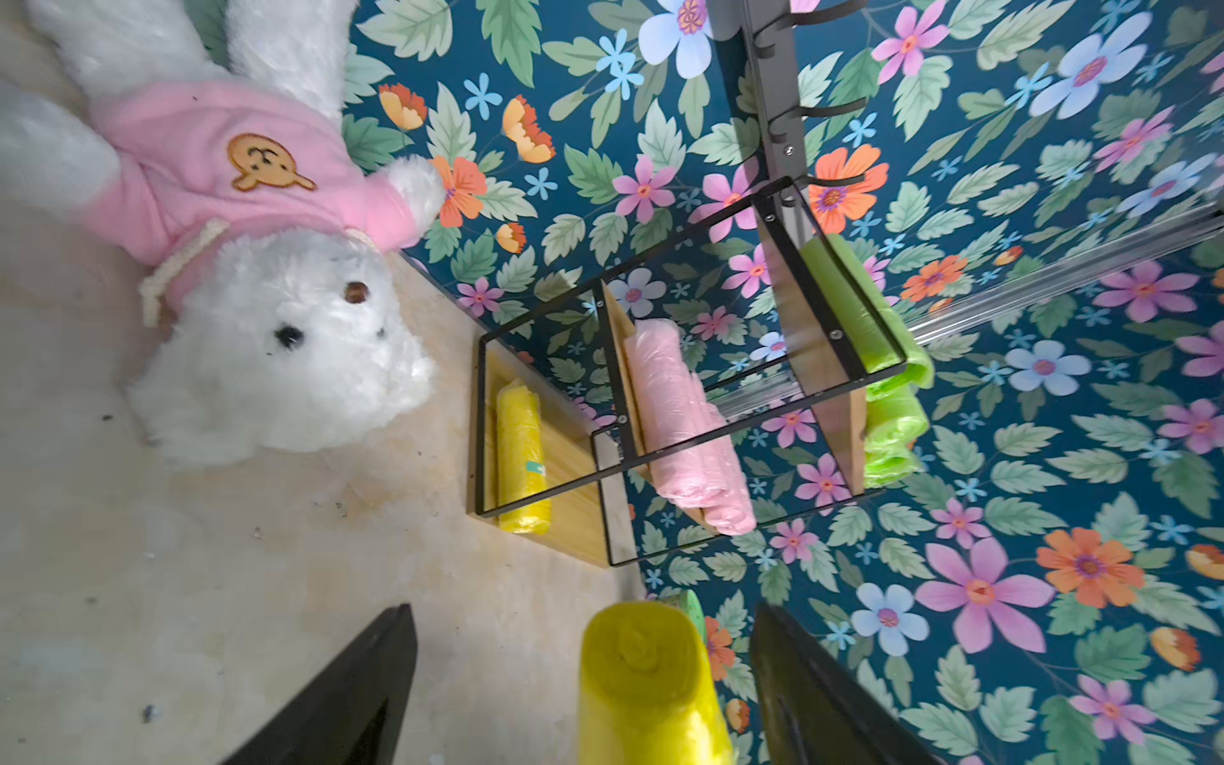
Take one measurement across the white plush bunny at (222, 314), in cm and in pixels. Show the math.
Physical size ~ 21.0 cm
Opposite edges: (222, 67), (222, 464)
Size in pixels = 464 - 67 = 397 px
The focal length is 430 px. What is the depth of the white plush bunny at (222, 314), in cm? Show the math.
Depth = focal length * physical size / size in pixels = 430 * 21.0 / 397 = 22.7 cm
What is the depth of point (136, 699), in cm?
18.3
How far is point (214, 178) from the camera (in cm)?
22.1
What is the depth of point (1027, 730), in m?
0.528
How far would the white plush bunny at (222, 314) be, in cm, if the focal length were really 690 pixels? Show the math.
Depth = focal length * physical size / size in pixels = 690 * 21.0 / 397 = 36.5 cm
